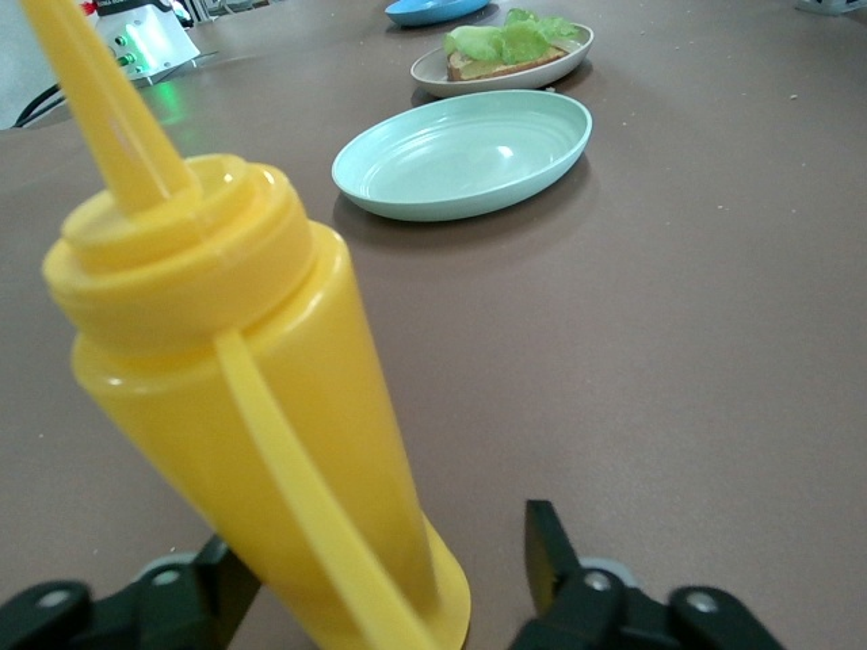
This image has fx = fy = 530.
Relative to the gripper, where exactly is the yellow squeeze bottle: left/right, above/below, ahead/behind (centimetres)? Positive means right and up and forward.
[-1.7, 6.8, -8.9]
side-to-side offset of the mint green plate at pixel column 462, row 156 from fingertips
Use centimetres. Count right as positive.
3.4
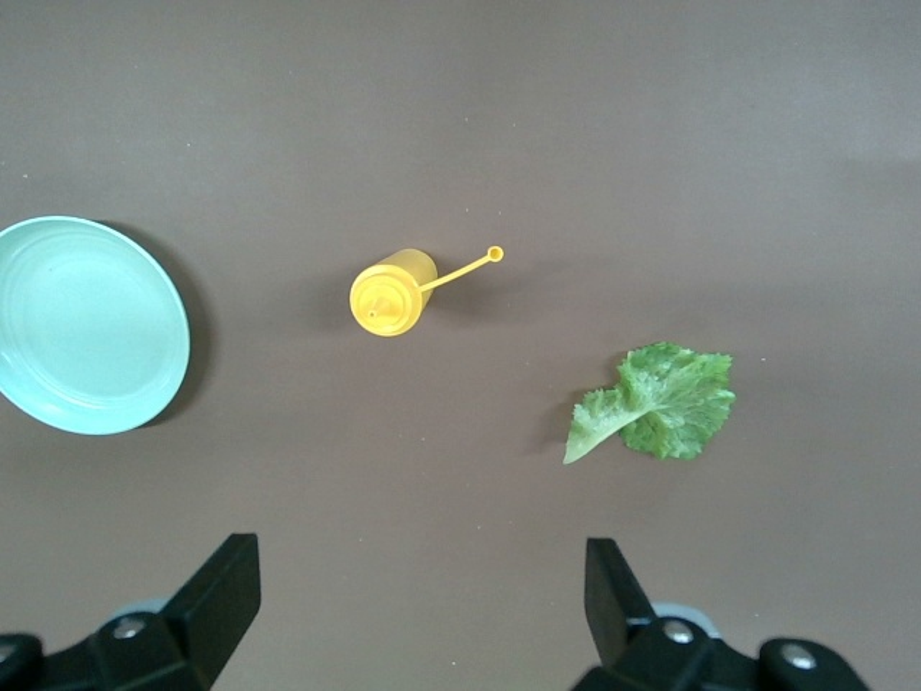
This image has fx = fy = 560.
side-to-side offset of the leaf from fingertips
Use centimetres. Count right as positive.
20.0
